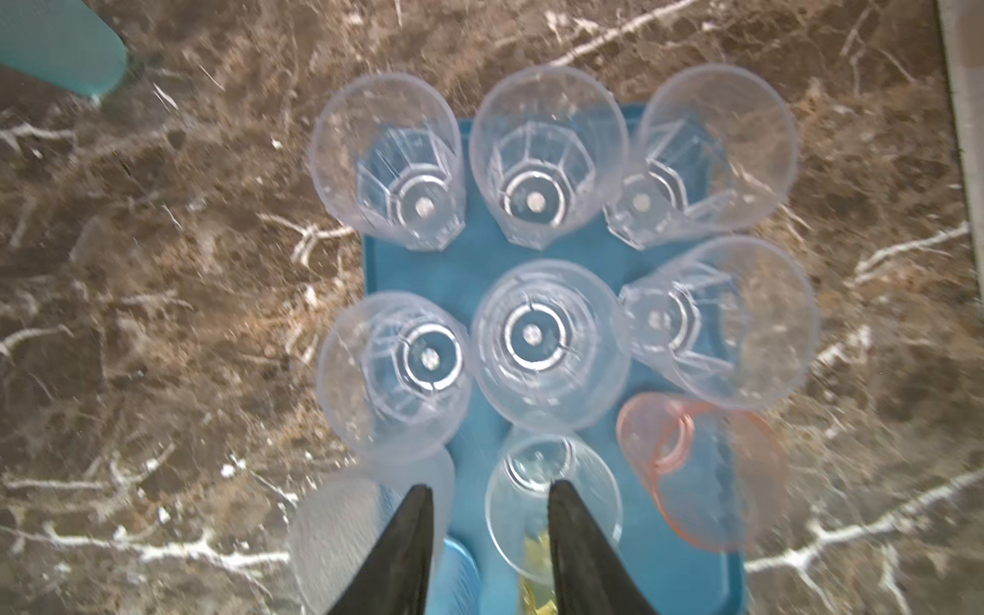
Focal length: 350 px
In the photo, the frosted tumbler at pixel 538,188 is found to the right of the gripper.
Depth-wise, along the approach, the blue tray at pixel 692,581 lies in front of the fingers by 8.6 centimetres.
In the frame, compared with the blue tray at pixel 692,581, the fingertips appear higher.
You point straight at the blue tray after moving 15.3 centimetres to the right and 20.6 centimetres down.
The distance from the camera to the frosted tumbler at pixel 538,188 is 27.0 centimetres.
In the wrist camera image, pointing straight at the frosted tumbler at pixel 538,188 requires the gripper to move up.
